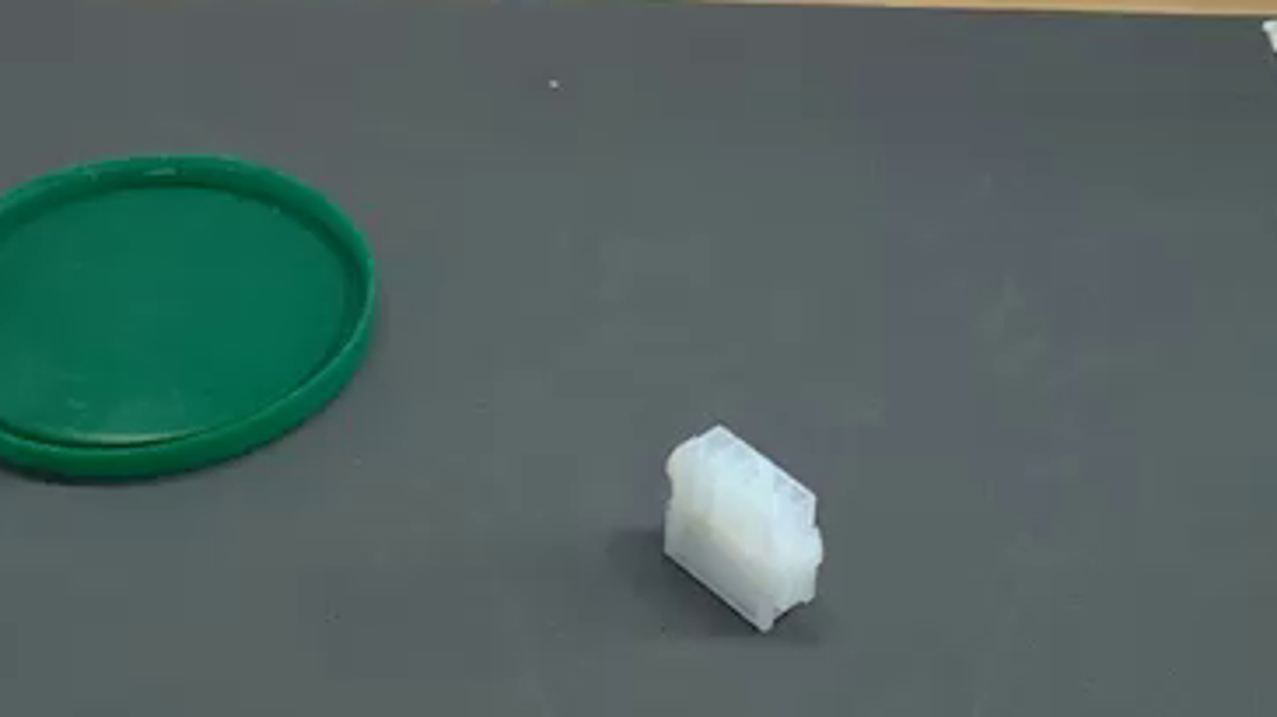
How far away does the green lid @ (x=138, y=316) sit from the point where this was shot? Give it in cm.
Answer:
40.3
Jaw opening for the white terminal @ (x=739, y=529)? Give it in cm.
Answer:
3.3
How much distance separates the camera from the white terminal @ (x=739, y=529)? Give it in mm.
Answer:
347
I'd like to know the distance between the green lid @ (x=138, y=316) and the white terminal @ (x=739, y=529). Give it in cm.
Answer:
12.8
